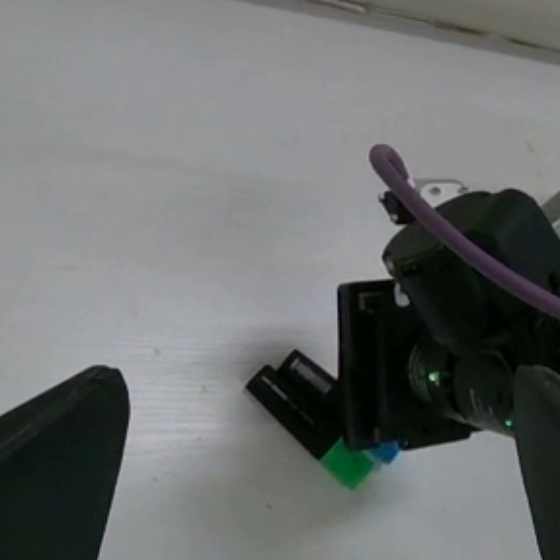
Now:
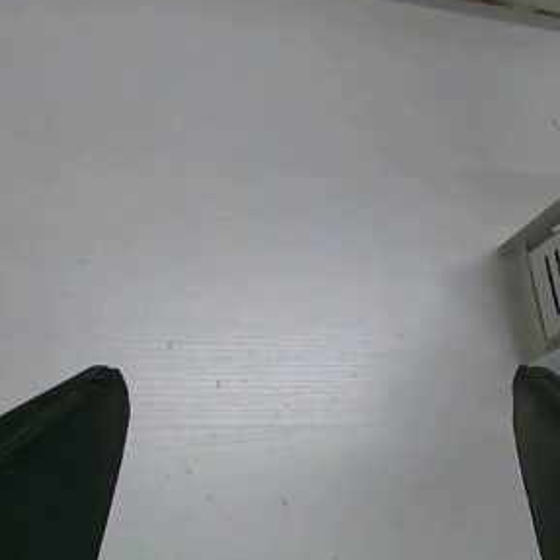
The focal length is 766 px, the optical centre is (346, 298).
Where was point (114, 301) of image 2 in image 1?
[102, 307]
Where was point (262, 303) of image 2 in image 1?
[247, 311]
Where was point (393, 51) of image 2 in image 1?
[373, 75]
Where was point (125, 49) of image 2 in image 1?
[115, 68]
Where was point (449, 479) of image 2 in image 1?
[432, 484]
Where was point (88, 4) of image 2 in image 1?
[79, 25]
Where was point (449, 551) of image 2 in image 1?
[433, 555]
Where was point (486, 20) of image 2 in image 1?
[462, 47]
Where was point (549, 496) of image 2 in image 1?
on the gripper
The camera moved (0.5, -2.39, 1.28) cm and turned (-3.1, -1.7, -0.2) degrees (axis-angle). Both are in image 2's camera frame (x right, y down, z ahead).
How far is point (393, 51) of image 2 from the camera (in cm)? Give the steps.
Same point in image 1: (373, 75)
Lens distortion: small
Corrected for the turn = (373, 75) rotated by (3.1, 1.7, 0.2) degrees = (397, 29)
Parallax in y = 29 - 51 = -22 px
Pixels from centre = 29 - 298 = -269 px
Depth = (focal length * move down - pixels from centre * move ahead) / parallax = (766 * (-2.39) - (-269) * 1.28) / (-22) = (-1830.74 - (-344.32)) / (-22) = -1486.42 / (-22) = 67.6 cm
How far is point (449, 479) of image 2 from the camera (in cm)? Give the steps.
Same point in image 1: (432, 484)
Lens distortion: small
Corrected for the turn = (432, 484) rotated by (3.1, 1.7, 0.2) degrees = (453, 442)
Parallax in y = 442 - 479 = -37 px
Pixels from centre = 442 - 298 = 144 px
Depth = (focal length * move down - pixels from centre * move ahead) / parallax = (766 * (-2.39) - 144 * 1.28) / (-37) = (-1830.74 - 184.32) / (-37) = -2015.06 / (-37) = 54.5 cm
